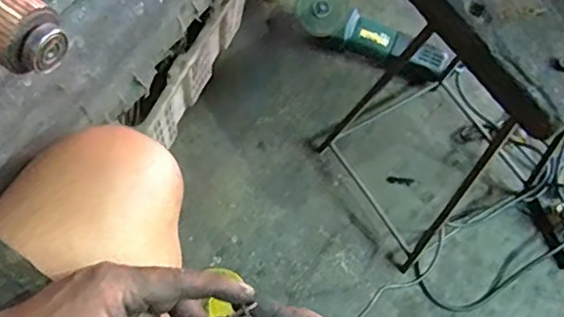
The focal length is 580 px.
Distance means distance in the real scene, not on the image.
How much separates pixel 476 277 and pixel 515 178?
19.6cm

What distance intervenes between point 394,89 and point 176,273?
2.675 feet

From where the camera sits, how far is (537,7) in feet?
1.93

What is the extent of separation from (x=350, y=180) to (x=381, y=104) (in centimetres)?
15.6

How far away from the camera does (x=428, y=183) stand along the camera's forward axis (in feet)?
3.43

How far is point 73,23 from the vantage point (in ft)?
1.51

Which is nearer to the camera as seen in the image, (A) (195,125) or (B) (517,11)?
(B) (517,11)

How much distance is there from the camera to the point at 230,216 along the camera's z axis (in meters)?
0.98

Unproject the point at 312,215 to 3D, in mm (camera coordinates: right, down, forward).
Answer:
(52, 99, 995)

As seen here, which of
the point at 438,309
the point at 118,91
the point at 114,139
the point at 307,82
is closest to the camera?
the point at 114,139

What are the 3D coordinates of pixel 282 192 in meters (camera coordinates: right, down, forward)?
(0.001, 0.059, 1.006)

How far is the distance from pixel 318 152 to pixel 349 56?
0.666ft

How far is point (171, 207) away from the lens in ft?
1.45

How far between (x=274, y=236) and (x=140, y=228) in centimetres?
56.6

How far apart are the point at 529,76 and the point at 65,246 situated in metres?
0.43

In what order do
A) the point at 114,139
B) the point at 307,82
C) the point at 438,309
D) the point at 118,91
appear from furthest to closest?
the point at 307,82
the point at 438,309
the point at 118,91
the point at 114,139

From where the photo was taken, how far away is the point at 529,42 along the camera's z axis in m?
0.57

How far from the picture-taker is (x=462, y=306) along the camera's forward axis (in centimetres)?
95.7

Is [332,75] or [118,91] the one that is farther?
[332,75]

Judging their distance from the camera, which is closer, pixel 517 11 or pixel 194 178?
pixel 517 11

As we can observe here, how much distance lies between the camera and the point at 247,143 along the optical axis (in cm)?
104.1

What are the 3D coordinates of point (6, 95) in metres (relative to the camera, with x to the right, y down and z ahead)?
(-0.208, -0.047, 0.433)

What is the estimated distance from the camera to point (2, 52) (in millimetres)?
349
